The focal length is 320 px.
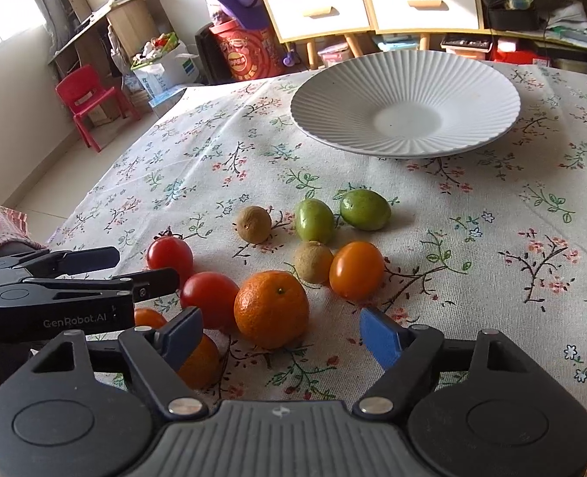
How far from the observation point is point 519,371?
2.58 inches

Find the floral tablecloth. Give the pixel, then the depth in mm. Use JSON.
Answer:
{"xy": [478, 289], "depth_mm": 156}

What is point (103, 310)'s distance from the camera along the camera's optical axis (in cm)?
12.7

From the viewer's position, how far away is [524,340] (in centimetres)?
12.7

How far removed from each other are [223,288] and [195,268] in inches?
2.65

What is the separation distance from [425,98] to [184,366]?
0.31 meters

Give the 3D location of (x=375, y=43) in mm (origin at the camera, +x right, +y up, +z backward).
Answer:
(324, 748, -1058)

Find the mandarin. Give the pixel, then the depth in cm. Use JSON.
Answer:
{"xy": [271, 308], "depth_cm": 15.7}

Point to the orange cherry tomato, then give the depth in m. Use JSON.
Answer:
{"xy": [356, 270], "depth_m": 0.169}

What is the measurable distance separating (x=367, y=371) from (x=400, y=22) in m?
1.11

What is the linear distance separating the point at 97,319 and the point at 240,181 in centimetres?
19.4

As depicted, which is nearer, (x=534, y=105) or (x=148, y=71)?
(x=534, y=105)

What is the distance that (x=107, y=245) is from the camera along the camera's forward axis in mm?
300

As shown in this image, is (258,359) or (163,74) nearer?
(258,359)

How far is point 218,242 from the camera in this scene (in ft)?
0.81

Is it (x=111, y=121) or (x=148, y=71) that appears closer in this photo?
(x=148, y=71)

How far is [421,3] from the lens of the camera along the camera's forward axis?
77.1 cm

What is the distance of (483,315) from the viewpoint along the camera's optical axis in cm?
14.5

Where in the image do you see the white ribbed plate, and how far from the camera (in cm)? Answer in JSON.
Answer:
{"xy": [406, 84], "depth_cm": 29.5}

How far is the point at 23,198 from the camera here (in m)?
1.64

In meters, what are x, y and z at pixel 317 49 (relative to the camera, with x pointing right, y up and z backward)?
(0.103, 0.745, -1.122)
